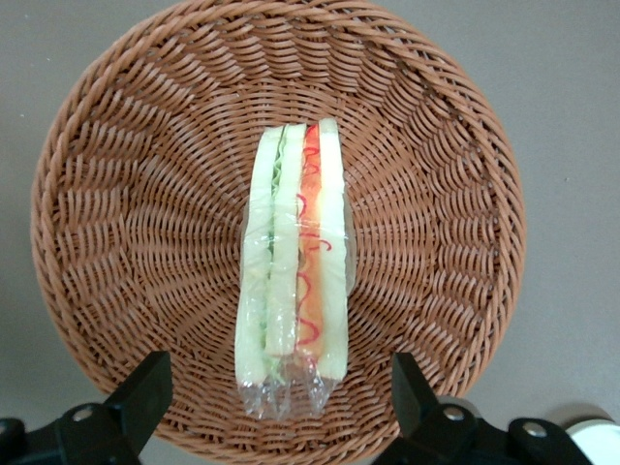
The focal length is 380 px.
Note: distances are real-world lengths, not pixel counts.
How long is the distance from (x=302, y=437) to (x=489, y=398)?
0.153m

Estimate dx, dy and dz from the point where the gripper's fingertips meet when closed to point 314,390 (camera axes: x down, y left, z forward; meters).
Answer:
(0.011, -0.013, -0.008)

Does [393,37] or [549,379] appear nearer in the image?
[393,37]

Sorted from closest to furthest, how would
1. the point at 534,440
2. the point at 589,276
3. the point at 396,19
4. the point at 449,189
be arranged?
the point at 534,440 → the point at 396,19 → the point at 449,189 → the point at 589,276

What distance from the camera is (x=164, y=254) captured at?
0.266 meters

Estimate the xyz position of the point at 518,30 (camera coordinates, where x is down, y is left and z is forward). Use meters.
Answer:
(-0.137, -0.136, 0.247)

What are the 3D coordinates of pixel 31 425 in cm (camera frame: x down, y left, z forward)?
(15.6, 23.3, 31.1)

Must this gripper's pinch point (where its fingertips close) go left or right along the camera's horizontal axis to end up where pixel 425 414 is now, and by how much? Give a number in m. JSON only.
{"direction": "right", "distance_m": 0.045}

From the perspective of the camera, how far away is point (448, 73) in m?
0.197

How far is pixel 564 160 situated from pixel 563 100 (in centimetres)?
4.0

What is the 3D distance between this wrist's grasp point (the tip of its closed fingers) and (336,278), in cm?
4.2

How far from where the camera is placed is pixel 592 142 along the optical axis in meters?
0.258

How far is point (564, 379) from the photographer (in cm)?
29.1

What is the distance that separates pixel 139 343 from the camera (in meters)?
0.263

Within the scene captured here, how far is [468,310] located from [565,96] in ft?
0.528

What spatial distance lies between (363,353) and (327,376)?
12.8cm

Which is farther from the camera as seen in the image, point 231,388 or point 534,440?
point 231,388

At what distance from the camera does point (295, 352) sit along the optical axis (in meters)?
0.156

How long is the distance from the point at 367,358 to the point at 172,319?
0.480 ft

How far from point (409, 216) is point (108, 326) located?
0.216m

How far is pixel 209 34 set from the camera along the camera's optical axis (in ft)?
0.680

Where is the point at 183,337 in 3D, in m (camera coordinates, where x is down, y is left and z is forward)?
(0.075, 0.097, 0.280)

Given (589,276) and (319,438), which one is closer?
(319,438)

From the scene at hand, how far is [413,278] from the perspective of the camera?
262 mm

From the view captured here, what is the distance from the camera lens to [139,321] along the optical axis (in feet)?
0.884

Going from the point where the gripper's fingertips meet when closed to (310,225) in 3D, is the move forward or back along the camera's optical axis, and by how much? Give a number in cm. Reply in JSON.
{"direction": "forward", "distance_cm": 2.4}

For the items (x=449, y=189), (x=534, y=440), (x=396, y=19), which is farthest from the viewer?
(x=449, y=189)
